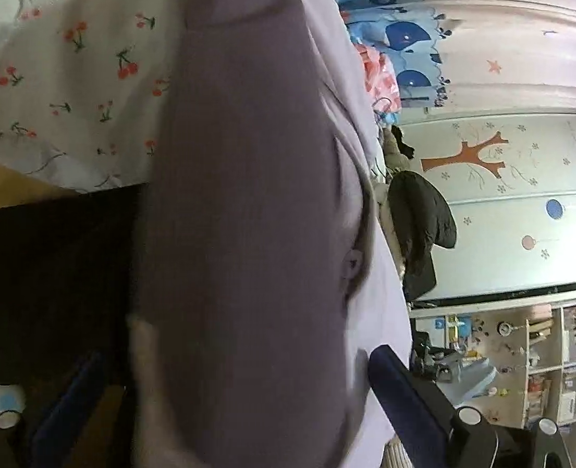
dist pixel (420,63) to pixel (509,298) in m? No need to be exact. Number only. 1.3
Depth to pixel (509,298), please. Report lengths in m. No need to be exact. Number only. 1.5
Pick the farther one: pixel (401,162) or pixel (7,50). pixel (401,162)
Using depth, how far is pixel (417,194) from pixel (487,89) in m? No need to be exact. Number only. 1.2
So how far away from us is pixel (420,63) in this picture in m? No need to be exact. Number only. 1.3
